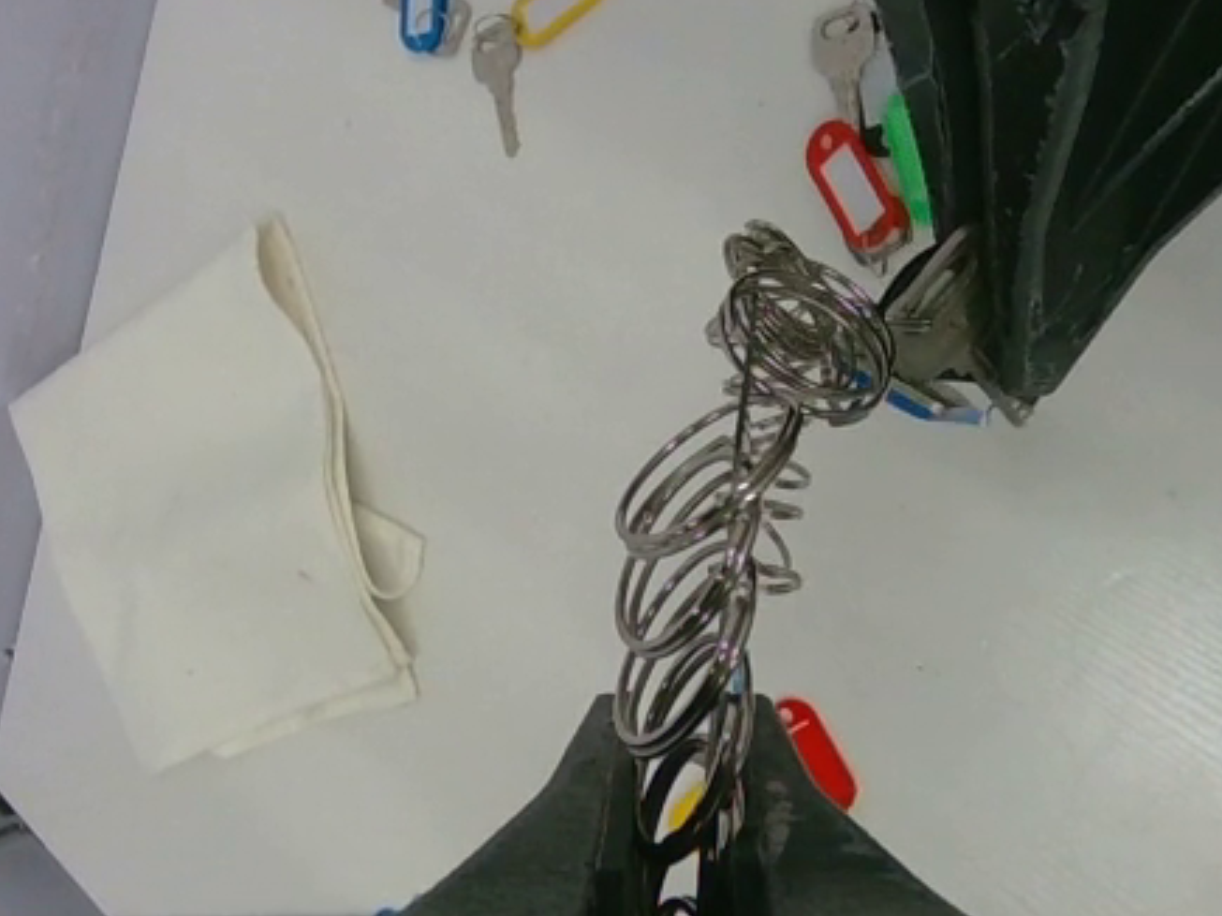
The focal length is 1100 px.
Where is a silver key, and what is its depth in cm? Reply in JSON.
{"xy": [844, 35], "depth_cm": 37.8}
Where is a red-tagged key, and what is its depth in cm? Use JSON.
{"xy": [869, 214], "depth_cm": 37.8}
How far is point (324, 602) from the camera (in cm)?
53.4
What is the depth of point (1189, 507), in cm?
34.6
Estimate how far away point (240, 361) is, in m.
0.544
